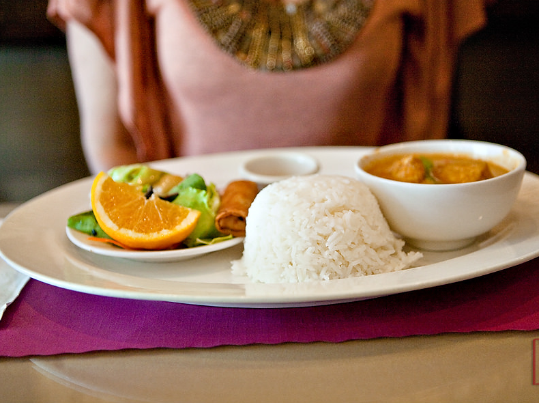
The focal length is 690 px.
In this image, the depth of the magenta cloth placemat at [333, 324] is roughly 0.391 metres.
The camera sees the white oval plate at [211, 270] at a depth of 0.441 metres.
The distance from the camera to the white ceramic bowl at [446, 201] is 0.424 metres.
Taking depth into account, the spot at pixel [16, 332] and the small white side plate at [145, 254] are 0.085 metres apart.
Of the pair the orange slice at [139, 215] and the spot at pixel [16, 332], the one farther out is the orange slice at [139, 215].
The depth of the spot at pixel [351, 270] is 0.410 metres.
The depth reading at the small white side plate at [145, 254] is 0.426 metres.
